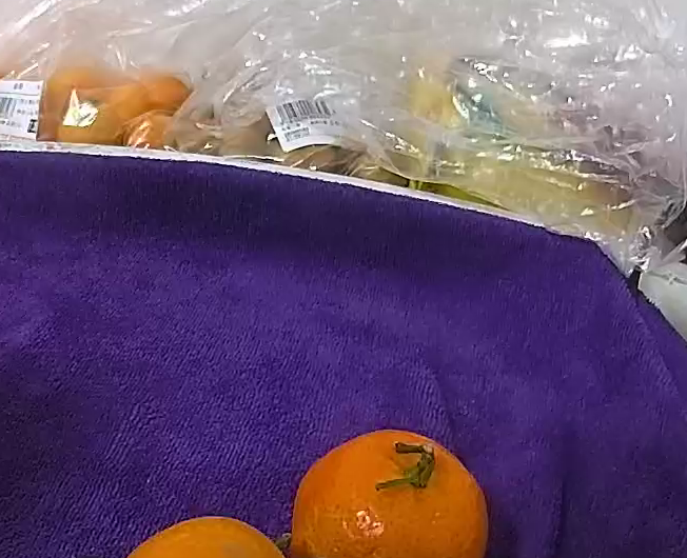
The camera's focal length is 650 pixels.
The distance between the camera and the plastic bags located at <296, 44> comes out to 29.9 cm.
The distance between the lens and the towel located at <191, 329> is 20.9 cm.
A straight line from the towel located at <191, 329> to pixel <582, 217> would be 15.1 cm long.
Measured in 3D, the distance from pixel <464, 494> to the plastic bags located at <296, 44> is 23.7 cm.
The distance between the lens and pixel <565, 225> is 24.1 cm.
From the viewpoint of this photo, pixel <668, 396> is 16.8 cm away.
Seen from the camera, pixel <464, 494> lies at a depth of 12.6 cm.
